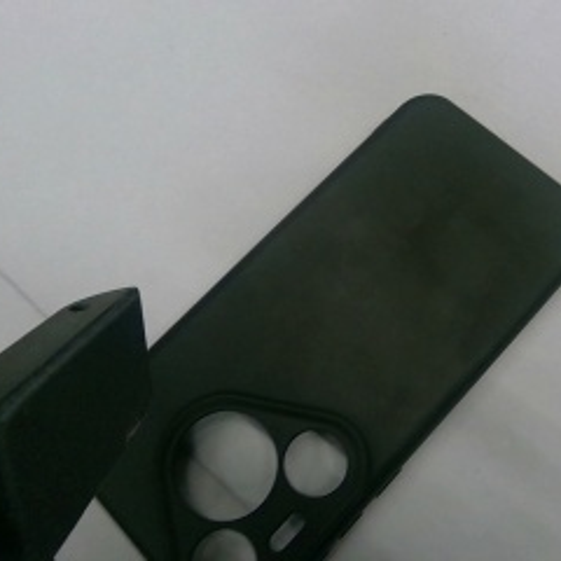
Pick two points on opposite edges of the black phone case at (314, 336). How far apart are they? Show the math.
Actual span ≈ 7.6 cm
Edges: (235, 267), (427, 434)
Apparent span = √((427 - 235)² + (434 - 267)²) = 254 px
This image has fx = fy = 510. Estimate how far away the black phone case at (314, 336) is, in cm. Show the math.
Distance = focal length × actual span / apparent span = 510 × 7.6 / 254 = 15.3 cm
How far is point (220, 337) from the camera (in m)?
0.151
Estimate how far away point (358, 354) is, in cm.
14.9
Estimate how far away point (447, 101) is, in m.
0.171
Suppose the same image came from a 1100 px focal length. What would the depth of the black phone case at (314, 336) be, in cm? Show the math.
Distance = focal length × actual span / apparent span = 1100 × 7.6 / 254 = 32.9 cm
